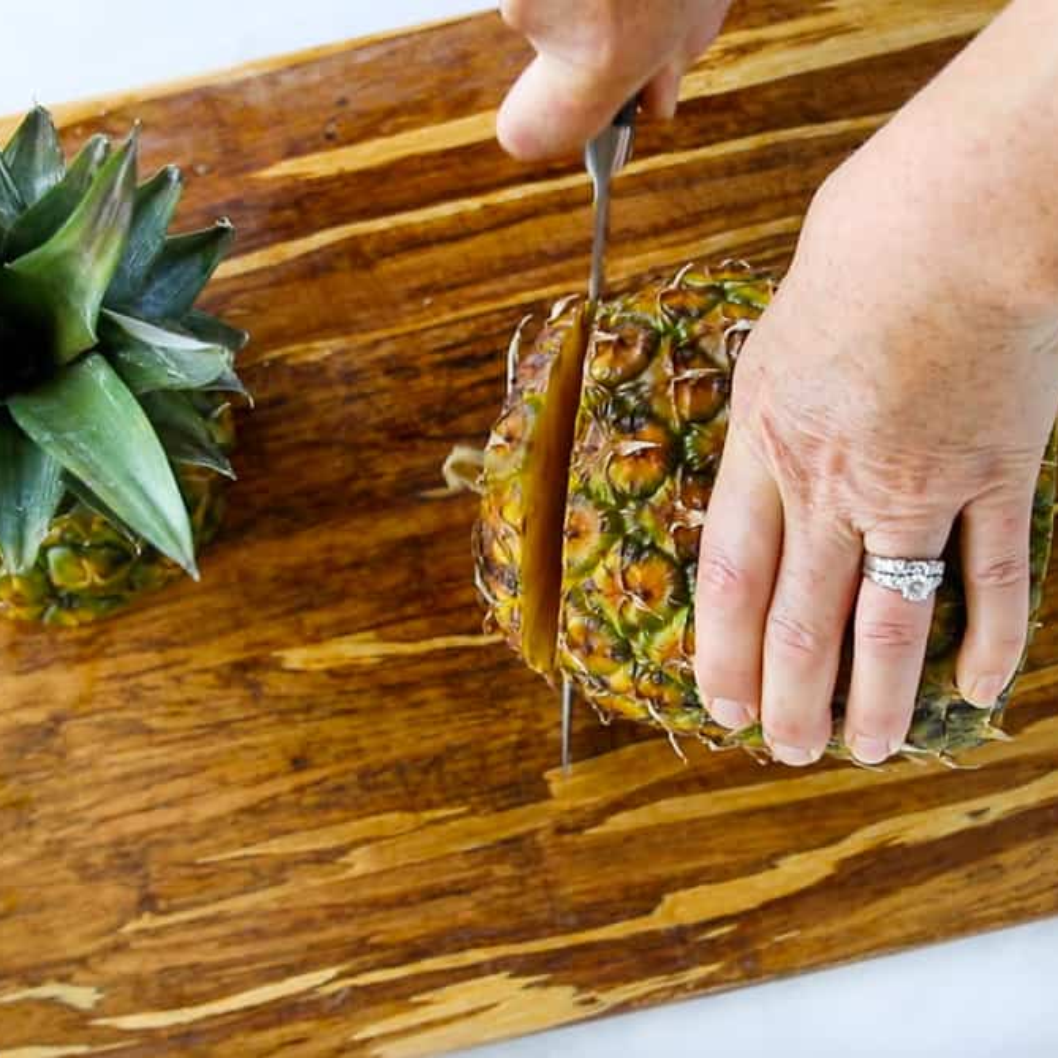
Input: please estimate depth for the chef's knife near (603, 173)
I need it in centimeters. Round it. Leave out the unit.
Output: 74
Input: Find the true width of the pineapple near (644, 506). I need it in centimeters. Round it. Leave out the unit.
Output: 12
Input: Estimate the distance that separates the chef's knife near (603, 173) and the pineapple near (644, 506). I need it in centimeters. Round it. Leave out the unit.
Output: 11
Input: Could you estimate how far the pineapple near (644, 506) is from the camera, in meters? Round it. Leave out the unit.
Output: 0.69
